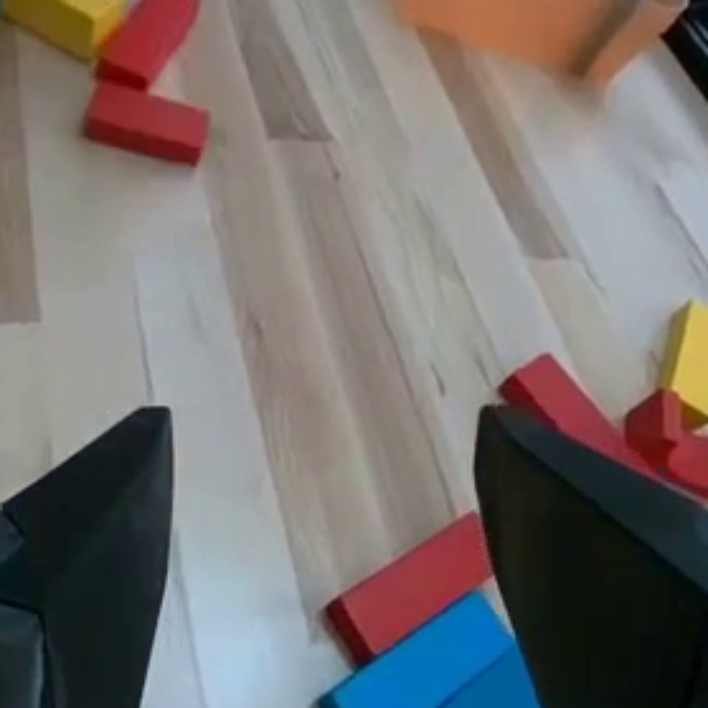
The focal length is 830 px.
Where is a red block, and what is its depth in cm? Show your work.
Location: (402, 595)
Edge pixels: (396, 558), (433, 616)
Apparent size = √((433 − 396)² + (616 − 558)²) = 69 px
Physical size ≈ 2.4 cm
Depth = focal length × physical size ÷ apparent size = 830 × 2.4 ÷ 69 = 28.9 cm
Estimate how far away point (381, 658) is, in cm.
29.2
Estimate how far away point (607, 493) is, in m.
0.078
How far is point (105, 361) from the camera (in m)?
0.349
